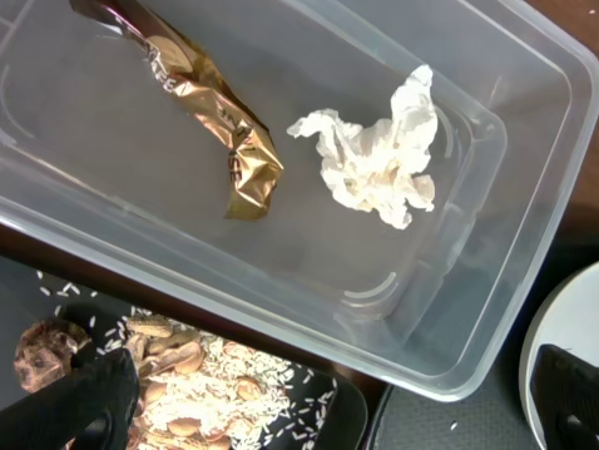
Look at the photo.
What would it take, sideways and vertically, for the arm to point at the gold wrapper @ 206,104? left: 7 centimetres / up: 3 centimetres
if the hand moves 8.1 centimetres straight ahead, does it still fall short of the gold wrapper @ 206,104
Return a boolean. true
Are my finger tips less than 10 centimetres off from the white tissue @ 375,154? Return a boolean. false
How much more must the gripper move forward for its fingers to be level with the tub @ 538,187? 13 centimetres
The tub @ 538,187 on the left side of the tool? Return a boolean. false
